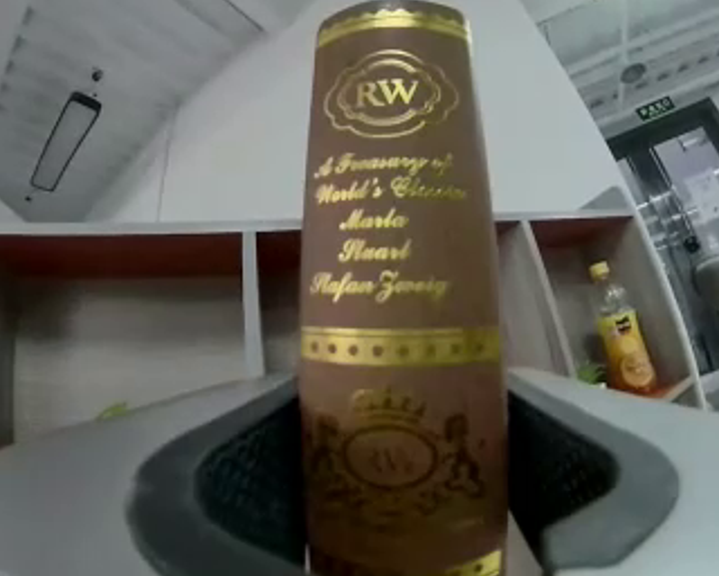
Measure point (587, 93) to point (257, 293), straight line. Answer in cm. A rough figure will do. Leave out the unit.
304
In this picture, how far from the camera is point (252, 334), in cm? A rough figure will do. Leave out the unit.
28
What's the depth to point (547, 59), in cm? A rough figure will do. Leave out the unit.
64
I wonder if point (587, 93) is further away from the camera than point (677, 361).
Yes
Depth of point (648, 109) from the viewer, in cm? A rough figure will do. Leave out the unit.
182
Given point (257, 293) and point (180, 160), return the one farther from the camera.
point (180, 160)
